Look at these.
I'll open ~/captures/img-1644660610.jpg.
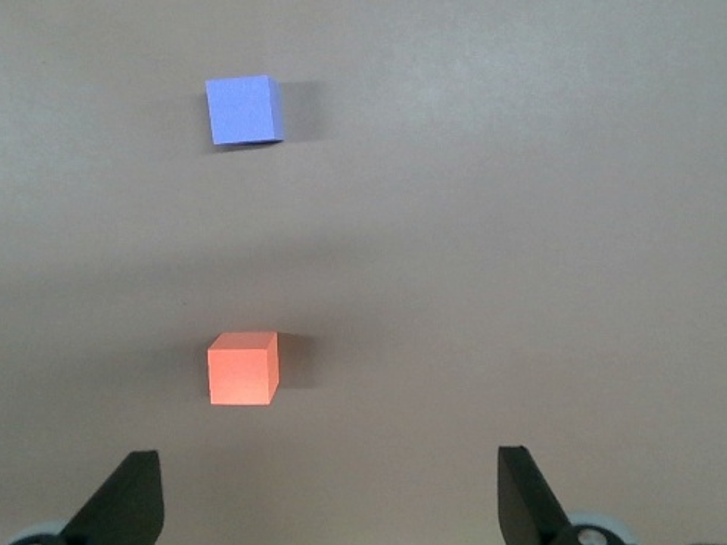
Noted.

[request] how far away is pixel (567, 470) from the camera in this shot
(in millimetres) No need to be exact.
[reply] 665
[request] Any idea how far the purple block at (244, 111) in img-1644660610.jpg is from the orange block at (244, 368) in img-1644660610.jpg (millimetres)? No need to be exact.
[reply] 257
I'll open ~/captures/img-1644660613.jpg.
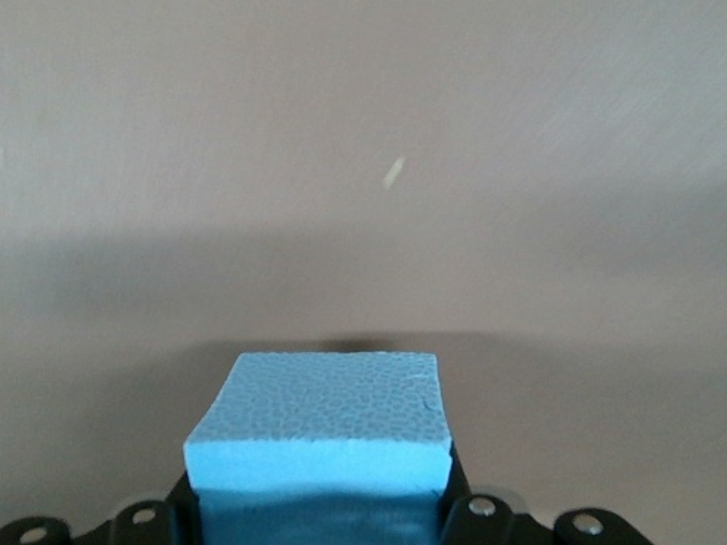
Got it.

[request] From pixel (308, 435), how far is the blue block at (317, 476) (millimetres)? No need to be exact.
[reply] 9
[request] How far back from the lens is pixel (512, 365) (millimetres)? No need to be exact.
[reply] 212
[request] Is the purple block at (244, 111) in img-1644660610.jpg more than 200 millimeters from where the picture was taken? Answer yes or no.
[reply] yes
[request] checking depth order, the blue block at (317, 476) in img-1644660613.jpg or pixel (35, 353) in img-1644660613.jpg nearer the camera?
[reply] blue block at (317, 476) in img-1644660613.jpg
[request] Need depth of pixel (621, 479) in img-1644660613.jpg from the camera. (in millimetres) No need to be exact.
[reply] 215
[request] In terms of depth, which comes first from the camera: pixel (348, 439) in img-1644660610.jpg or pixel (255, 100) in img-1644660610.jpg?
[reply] pixel (255, 100) in img-1644660610.jpg
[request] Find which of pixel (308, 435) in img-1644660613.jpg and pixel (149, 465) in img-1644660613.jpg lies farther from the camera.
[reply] pixel (149, 465) in img-1644660613.jpg
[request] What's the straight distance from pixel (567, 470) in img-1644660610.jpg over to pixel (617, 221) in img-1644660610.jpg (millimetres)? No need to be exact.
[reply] 293
